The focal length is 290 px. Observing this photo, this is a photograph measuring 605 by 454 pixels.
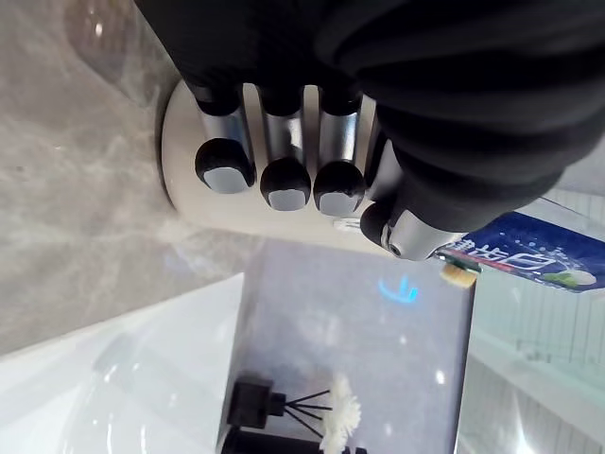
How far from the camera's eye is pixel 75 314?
5.20 inches

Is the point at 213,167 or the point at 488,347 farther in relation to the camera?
the point at 488,347

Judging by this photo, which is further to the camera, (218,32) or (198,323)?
(198,323)

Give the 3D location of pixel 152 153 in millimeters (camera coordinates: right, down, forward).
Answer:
(-84, -43, 150)

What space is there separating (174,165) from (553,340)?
46.4 centimetres

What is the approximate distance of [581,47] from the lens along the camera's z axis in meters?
0.038

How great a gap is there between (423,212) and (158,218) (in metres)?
0.150

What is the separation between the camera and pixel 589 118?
1.72 inches

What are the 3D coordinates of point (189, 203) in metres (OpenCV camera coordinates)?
(-0.069, -0.018, 0.161)

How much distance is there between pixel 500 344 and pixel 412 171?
0.395 m

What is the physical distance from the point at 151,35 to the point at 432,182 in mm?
140

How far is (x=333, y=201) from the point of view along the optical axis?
0.360ft

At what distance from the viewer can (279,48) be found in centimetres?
7.0

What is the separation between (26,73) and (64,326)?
103mm

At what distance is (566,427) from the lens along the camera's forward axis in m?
0.353

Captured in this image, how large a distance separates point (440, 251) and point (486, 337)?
301 mm

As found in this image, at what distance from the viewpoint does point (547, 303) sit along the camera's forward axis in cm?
36.6

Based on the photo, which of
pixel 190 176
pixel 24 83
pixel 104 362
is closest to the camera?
pixel 24 83

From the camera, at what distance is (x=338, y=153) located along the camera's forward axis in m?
0.113

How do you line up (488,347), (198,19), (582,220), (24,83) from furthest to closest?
(488,347)
(582,220)
(24,83)
(198,19)

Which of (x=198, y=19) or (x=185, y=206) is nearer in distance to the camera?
(x=198, y=19)

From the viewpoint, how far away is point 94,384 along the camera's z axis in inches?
8.83

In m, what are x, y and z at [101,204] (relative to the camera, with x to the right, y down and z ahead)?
(-0.095, -0.014, 0.128)
